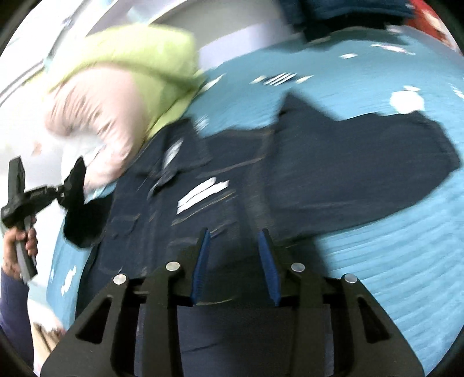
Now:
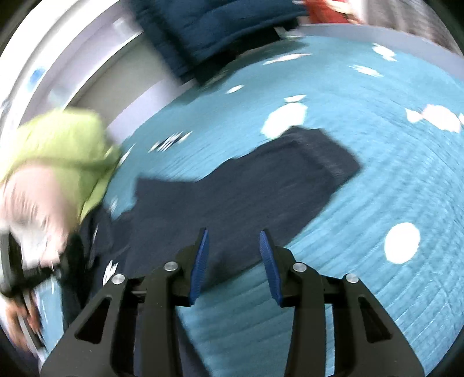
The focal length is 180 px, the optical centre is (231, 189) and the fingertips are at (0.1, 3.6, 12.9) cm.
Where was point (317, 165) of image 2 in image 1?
[442, 148]
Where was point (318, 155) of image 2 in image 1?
[442, 141]
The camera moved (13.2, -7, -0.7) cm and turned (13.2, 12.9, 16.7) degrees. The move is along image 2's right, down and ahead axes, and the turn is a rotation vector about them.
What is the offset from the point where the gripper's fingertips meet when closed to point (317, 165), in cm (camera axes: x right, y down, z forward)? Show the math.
Match in image 1: (442, 148)
Lens distortion: too large to triangulate
Depth ≈ 18.3 cm
Right of the camera ≈ 9.6 cm
Down from the camera ≈ -2.6 cm
From the fingertips = (right, down, depth) − fingertips = (9.6, -2.6, 18.3) − (0.1, 3.6, 12.9) = (9.5, -6.2, 5.4) cm
Would closing now pinch that exact spot? no
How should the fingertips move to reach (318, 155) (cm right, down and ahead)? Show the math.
Match in image 1: (442, 141)
Lens distortion: too large to triangulate
Depth ≈ 19.0 cm
Right of the camera ≈ 10.1 cm
Down from the camera ≈ -4.0 cm
From the fingertips = (right, down, depth) − fingertips = (10.1, -4.0, 19.0) − (0.1, 3.6, 12.9) = (10.0, -7.6, 6.1) cm
Would closing now pinch that exact spot? no
